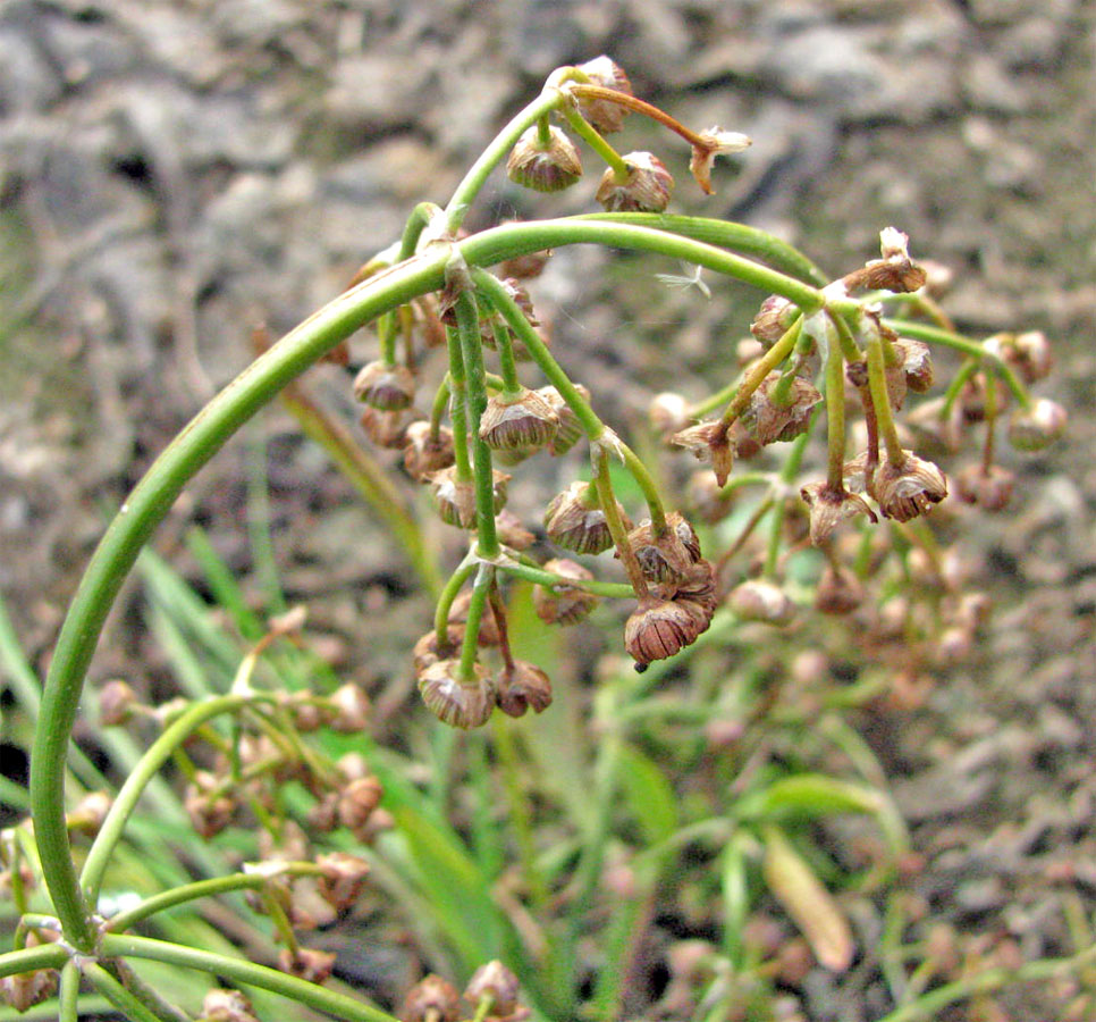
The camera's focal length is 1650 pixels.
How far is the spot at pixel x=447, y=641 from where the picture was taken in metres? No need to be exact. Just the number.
0.11
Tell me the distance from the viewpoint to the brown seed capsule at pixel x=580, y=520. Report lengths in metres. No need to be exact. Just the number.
0.10
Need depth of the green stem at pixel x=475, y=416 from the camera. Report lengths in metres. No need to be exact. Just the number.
0.10
